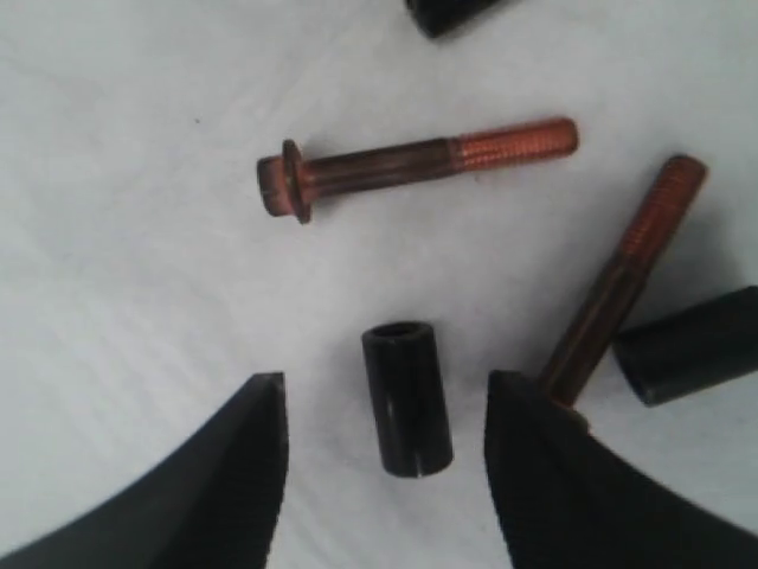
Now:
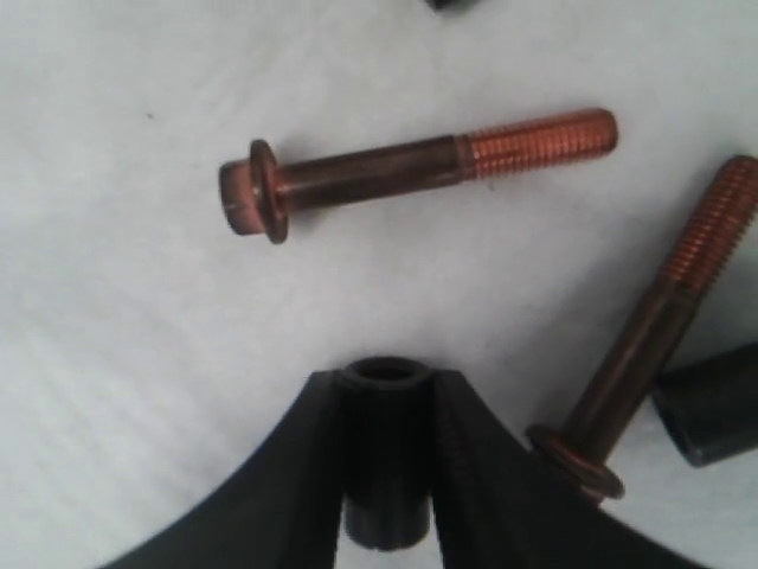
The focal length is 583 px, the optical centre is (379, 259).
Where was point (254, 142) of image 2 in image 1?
[285, 142]
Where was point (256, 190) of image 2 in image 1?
[288, 179]
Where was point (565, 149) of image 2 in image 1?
[536, 150]
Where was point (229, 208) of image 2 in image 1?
[265, 193]
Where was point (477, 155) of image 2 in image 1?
[465, 154]
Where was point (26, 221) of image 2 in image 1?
[93, 208]
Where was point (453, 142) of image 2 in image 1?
[445, 143]
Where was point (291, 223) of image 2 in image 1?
[314, 208]
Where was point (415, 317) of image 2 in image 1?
[416, 288]
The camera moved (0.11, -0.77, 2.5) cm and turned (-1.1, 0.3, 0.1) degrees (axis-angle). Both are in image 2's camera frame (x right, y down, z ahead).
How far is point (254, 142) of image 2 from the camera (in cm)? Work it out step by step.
Match in image 1: (285, 142)
Lens distortion: small
Corrected for the turn = (285, 142) rotated by (1.1, -0.3, -0.1) degrees = (281, 130)
Shift in x = 281 - 254 = 27 px
Pixels from centre = 281 - 379 = -98 px
Depth = (focal length × move right - pixels from centre × move ahead) / shift = (583 × 0.11 - (-98) × 2.5) / 27 = (64.13 - (-245)) / 27 = 309.13 / 27 = 11.4 cm
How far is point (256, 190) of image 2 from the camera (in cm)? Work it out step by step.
Match in image 1: (288, 179)
Lens distortion: small
Corrected for the turn = (288, 179) rotated by (1.1, -0.3, -0.1) degrees = (284, 168)
Shift in x = 284 - 256 = 28 px
Pixels from centre = 284 - 379 = -95 px
Depth = (focal length × move right - pixels from centre × move ahead) / shift = (583 × 0.11 - (-95) × 2.5) / 28 = (64.13 - (-237.5)) / 28 = 301.63 / 28 = 10.8 cm
